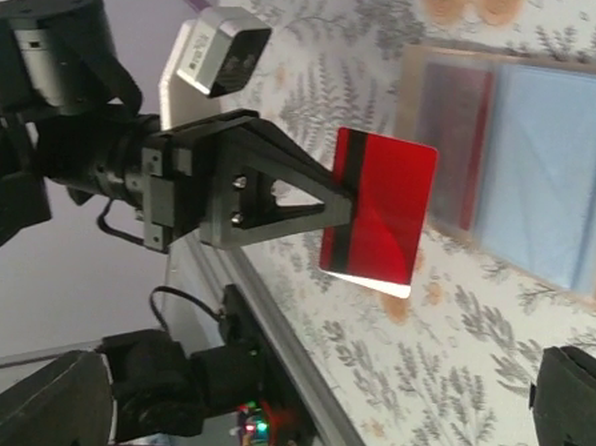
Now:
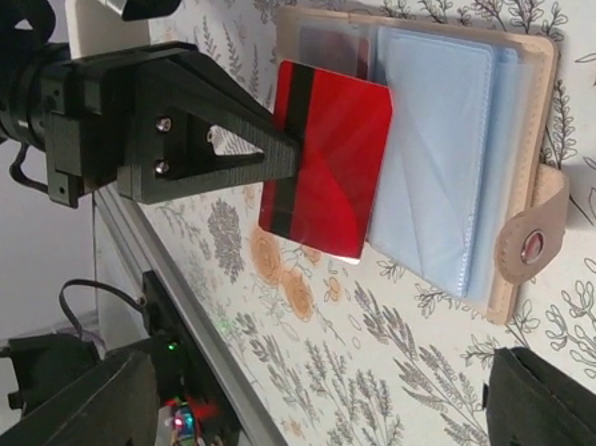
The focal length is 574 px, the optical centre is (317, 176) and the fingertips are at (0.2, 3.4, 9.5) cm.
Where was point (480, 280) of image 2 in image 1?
[587, 274]
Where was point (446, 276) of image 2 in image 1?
[554, 271]
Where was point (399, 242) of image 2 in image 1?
[509, 245]
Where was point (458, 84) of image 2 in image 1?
[575, 109]
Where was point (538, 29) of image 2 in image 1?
out of view
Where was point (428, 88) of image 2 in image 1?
[546, 113]
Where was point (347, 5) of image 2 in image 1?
[471, 46]
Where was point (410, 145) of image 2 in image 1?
[524, 162]
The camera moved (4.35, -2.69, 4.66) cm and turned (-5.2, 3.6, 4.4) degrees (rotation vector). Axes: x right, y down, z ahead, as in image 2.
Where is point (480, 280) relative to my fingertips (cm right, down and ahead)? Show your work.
In image 1: (587, 274)
Lens distortion: small
With the camera's turn undone = (587, 274) rotated by (5.2, -3.6, -4.4) degrees = (546, 200)
Shift in y = 200 − 280 = -80 px
Pixels from centre = 200 − 176 = 24 px
Depth = (focal length × move down − pixels from centre × move ahead) / shift = (574 × (-2.69) − 24 × 4.66) / (-80) = (-1544.06 − 111.84) / (-80) = -1655.9 / (-80) = 20.7 cm
Right of the camera = (x − centre x) × depth / focal length = (480 − 317) × 20.7 / 574 = 5.9 cm
Down from the camera = (y − centre y) × depth / focal length = (280 − 176) × 20.7 / 574 = 3.8 cm
From the fingertips = (right, down, depth) − fingertips = (5.9, 3.8, 20.7) − (0.2, 3.4, 9.5) = (5.7, 0.4, 11.2) cm
Is that point where the fingertips would close? no
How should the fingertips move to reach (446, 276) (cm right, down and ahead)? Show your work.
In image 1: (554, 271)
Lens distortion: small
With the camera's turn undone = (554, 271) rotated by (5.2, -3.6, -4.4) degrees = (515, 200)
Shift in y = 200 − 276 = -76 px
Pixels from centre = 200 − 176 = 24 px
Depth = (focal length × move down − pixels from centre × move ahead) / shift = (574 × (-2.69) − 24 × 4.66) / (-76) = (-1544.06 − 111.84) / (-76) = -1655.9 / (-76) = 21.8 cm
Right of the camera = (x − centre x) × depth / focal length = (446 − 317) × 21.8 / 574 = 4.9 cm
Down from the camera = (y − centre y) × depth / focal length = (276 − 176) × 21.8 / 574 = 3.8 cm
From the fingertips = (right, down, depth) − fingertips = (4.9, 3.8, 21.8) − (0.2, 3.4, 9.5) = (4.7, 0.4, 12.3) cm
Is that point where the fingertips would close? no
